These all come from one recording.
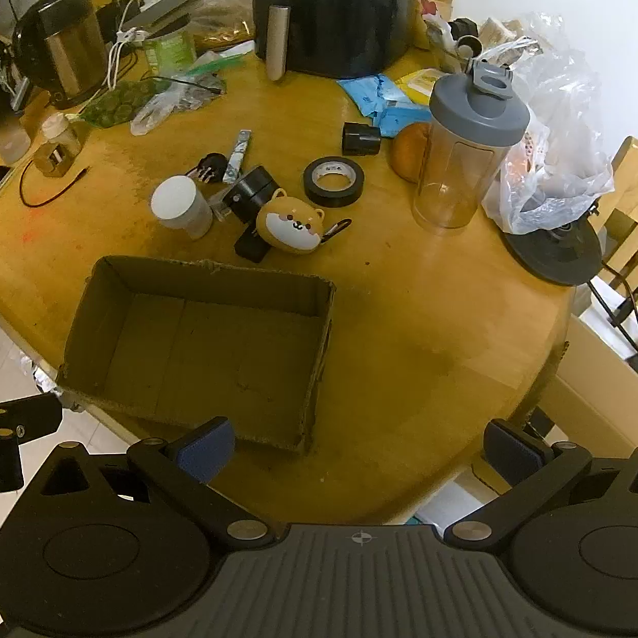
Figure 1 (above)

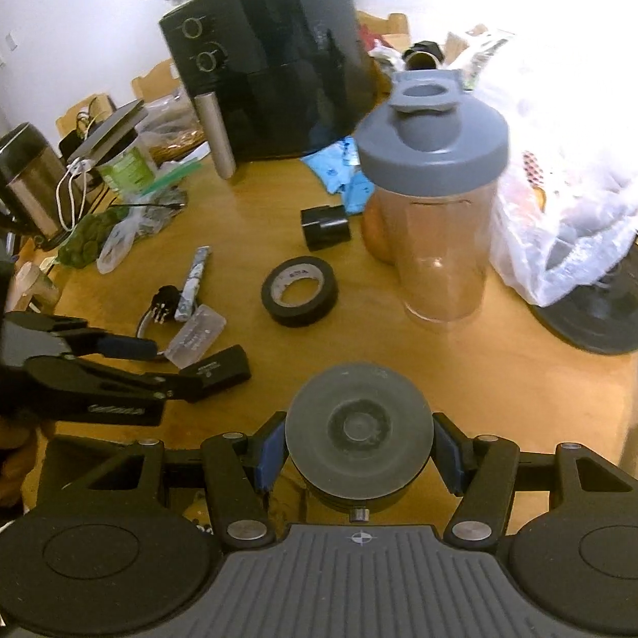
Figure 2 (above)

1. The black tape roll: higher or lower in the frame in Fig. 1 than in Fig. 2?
higher
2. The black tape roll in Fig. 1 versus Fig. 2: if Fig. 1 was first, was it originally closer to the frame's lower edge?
no
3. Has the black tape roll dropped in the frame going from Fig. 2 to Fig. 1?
no
